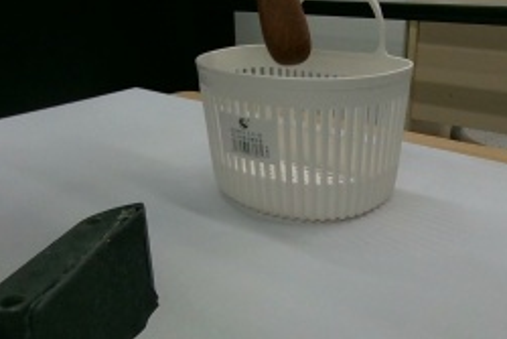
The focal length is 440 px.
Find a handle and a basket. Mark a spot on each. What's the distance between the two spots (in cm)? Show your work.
Handle: pixel (282, 23), depth: about 26.5 cm
Basket: pixel (307, 118), depth: about 27.6 cm
Offset in the image plane: about 5.8 cm
Depth offset = 27.6 - 26.5 = 1.1 cm
Distance = sqrt(offset in the image plane^2 + depth offset^2) = sqrt(5.8^2 + 1.1^2) = 5.9 cm
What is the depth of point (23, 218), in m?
0.316
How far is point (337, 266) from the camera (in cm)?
26.6
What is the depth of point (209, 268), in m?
0.263
